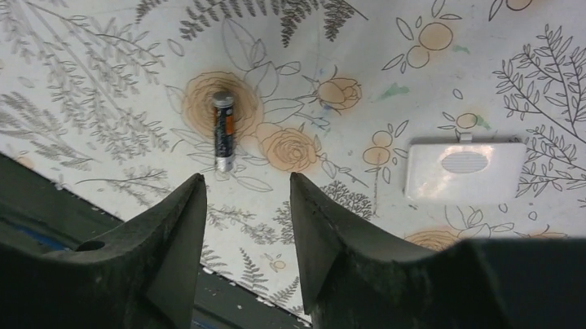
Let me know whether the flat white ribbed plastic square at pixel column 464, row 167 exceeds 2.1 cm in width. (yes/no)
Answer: Yes.
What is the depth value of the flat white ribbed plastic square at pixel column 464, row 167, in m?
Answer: About 0.163 m.
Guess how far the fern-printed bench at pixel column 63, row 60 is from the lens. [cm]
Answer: About 17.5 cm.
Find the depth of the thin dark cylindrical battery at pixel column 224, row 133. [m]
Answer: About 0.173 m.
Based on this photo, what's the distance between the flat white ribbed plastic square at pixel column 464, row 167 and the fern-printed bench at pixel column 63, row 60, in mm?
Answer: About 200 mm.
